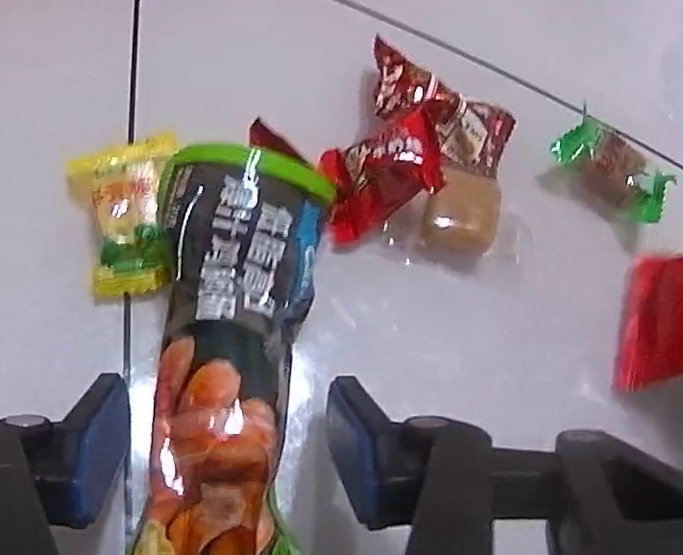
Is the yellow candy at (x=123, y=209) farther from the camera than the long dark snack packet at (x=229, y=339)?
yes
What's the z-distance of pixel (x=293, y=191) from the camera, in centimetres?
Roughly 17.7 centimetres.
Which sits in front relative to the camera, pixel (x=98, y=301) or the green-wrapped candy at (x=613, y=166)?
Pixel (x=98, y=301) is closer.
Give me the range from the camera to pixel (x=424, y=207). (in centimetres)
That's 20.6 centimetres.
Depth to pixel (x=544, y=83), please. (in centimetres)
Maybe 25.5 centimetres.
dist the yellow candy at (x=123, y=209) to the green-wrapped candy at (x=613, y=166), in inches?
6.1 inches
